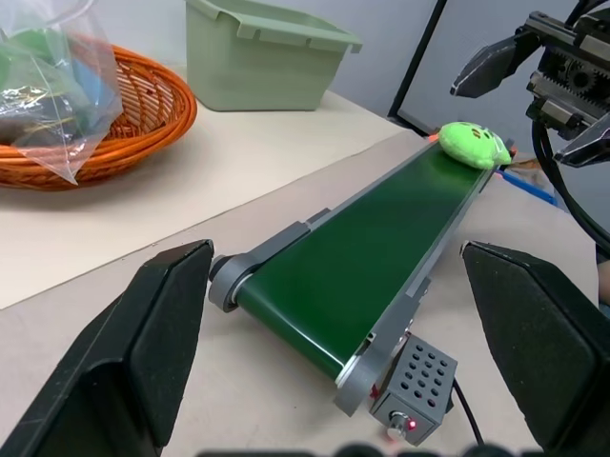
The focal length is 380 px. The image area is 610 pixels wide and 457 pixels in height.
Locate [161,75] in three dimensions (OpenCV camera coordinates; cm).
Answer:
(-17.1, -18.5, 44.5)

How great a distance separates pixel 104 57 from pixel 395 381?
38.4cm

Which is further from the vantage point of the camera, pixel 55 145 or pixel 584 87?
pixel 55 145

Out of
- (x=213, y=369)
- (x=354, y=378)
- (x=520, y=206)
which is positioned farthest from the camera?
(x=520, y=206)

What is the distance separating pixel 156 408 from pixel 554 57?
10.62 inches

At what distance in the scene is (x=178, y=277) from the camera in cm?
7.7

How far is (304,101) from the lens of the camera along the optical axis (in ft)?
2.266

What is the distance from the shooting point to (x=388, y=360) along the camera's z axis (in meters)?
0.202

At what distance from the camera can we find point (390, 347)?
210 mm

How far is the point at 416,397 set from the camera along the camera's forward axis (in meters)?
0.235

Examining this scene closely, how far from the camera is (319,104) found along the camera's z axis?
0.731 m

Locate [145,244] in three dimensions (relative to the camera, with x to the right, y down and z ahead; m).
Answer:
(-0.136, 0.012, 0.319)

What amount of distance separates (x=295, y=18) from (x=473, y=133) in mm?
441

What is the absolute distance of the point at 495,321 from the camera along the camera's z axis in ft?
0.287

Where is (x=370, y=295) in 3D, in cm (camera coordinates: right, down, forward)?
(4.3, 4.3, 24.4)

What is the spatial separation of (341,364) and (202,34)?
513 millimetres

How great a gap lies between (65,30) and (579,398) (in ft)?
1.305

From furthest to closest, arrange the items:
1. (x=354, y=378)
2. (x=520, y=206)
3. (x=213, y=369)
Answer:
(x=520, y=206) > (x=213, y=369) > (x=354, y=378)

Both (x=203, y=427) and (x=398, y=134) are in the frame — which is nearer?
(x=203, y=427)

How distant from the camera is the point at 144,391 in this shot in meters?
0.062

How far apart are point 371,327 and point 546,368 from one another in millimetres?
156

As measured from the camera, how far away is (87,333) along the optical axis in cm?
6.2
